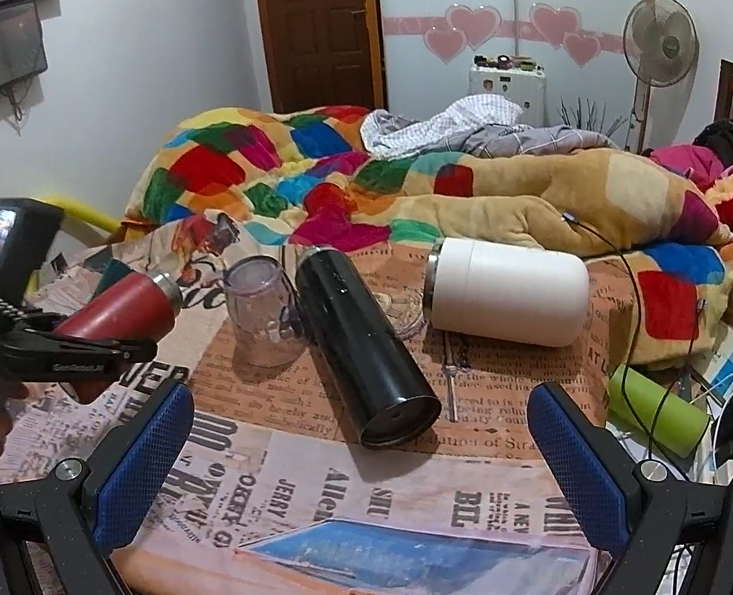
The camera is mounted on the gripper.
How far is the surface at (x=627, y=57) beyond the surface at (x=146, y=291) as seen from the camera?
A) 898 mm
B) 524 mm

A

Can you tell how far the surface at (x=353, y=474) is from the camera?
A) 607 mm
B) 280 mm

B

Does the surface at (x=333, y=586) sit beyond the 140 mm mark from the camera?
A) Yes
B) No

A

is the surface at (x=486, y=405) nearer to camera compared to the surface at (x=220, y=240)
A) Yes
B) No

A

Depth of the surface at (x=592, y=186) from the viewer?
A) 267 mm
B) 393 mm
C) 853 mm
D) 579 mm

D

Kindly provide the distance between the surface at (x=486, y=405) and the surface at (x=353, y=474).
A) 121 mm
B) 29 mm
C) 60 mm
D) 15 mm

A

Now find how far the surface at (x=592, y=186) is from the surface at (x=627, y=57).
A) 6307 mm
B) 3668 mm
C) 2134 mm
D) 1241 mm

D

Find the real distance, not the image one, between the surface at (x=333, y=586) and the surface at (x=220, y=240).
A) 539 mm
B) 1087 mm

A

